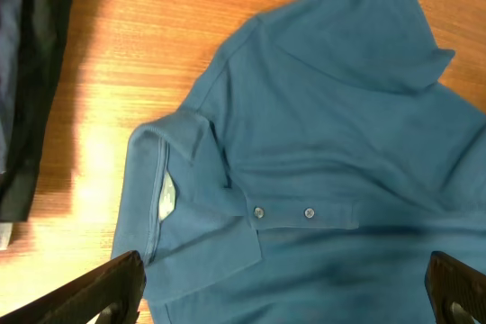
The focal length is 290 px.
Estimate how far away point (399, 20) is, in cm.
37.4
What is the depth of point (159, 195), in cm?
29.9
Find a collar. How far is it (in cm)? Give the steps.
Pixel: (137, 193)
Endpoints: (136, 129), (204, 287)
Apparent size = sqrt((204 - 136)^2 + (287 - 129)^2) = 172 px
True size ≈ 17.7 cm
Depth = focal length * true size / apparent size = 290 * 17.7 / 172 = 29.8 cm
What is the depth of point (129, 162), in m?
0.291
